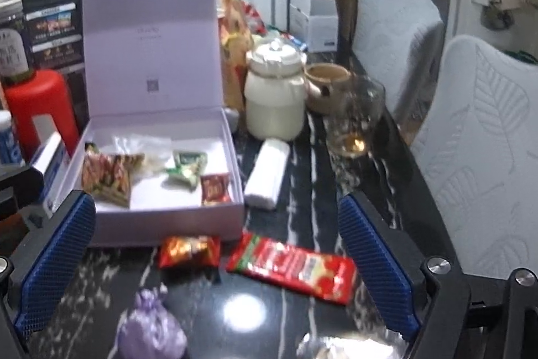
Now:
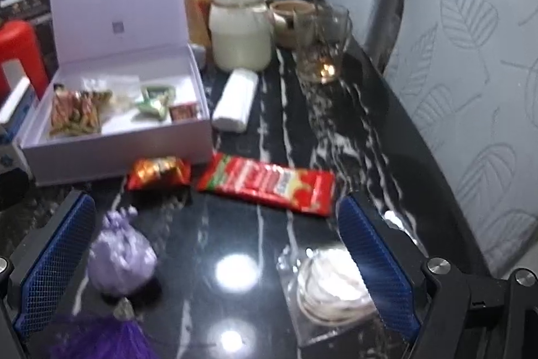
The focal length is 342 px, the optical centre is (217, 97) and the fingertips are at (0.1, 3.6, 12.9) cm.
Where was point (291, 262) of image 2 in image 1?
[309, 348]
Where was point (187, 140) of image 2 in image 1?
[219, 221]
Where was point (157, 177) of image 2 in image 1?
[188, 257]
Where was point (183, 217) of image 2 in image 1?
[211, 296]
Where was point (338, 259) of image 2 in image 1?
[351, 348]
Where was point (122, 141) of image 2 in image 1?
[155, 217]
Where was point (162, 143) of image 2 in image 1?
[195, 222]
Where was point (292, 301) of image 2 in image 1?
out of view
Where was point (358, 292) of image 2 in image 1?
out of view
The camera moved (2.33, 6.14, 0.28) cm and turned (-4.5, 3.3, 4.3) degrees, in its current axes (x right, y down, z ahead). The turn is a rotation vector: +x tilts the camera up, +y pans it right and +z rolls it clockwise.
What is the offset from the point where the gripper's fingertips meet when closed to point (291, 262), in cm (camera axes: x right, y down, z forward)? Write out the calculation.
In image 1: (309, 348)
Lens distortion: too large to triangulate
Estimated depth ≈ 26.4 cm
Right of the camera ≈ 6.3 cm
Down from the camera ≈ 14.1 cm
Offset = (right, down, depth) - fingertips = (6.3, 14.1, 26.4) - (0.1, 3.6, 12.9) = (6.2, 10.5, 13.5) cm
Between the fingers? no
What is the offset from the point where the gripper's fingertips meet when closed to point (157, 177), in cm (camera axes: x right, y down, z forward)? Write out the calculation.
In image 1: (188, 257)
Lens distortion: too large to triangulate
Estimated depth ≈ 33.2 cm
Right of the camera ≈ -6.0 cm
Down from the camera ≈ 8.0 cm
Offset = (right, down, depth) - fingertips = (-6.0, 8.0, 33.2) - (0.1, 3.6, 12.9) = (-6.1, 4.4, 20.3) cm
Between the fingers? no
